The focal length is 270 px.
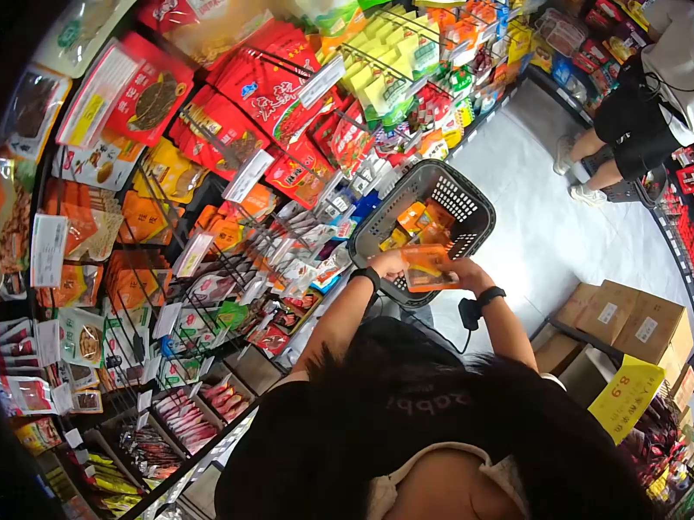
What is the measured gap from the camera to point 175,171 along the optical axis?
1.550 feet

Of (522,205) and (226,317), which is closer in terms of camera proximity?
(226,317)

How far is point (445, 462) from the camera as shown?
14.8 centimetres

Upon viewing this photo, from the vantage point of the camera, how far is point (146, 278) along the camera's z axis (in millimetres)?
532

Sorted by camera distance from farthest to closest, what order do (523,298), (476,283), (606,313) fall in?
1. (523,298)
2. (606,313)
3. (476,283)

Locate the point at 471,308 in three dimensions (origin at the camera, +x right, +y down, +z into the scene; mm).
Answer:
(248, 99, 490)

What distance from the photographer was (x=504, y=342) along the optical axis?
1.272 feet

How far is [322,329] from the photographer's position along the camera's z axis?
37.8 cm

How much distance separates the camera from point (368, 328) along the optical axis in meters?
0.56

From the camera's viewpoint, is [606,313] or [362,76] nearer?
[362,76]

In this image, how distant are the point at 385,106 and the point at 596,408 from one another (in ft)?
3.67

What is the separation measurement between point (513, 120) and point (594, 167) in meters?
0.58

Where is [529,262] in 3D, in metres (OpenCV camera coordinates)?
(0.977, 0.012, 1.202)

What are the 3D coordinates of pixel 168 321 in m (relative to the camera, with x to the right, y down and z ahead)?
(-0.319, 0.104, 0.383)

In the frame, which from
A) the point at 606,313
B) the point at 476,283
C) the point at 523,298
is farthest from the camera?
the point at 523,298

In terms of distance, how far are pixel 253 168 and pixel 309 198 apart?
42.8 cm

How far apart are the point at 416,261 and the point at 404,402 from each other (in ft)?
1.45

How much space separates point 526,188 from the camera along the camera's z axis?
1.20m

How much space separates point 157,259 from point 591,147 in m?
1.80

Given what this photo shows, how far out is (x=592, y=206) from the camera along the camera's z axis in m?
1.04

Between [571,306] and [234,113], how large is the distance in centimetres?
162.5

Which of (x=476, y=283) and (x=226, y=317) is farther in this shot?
(x=226, y=317)

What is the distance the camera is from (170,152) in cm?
44.3
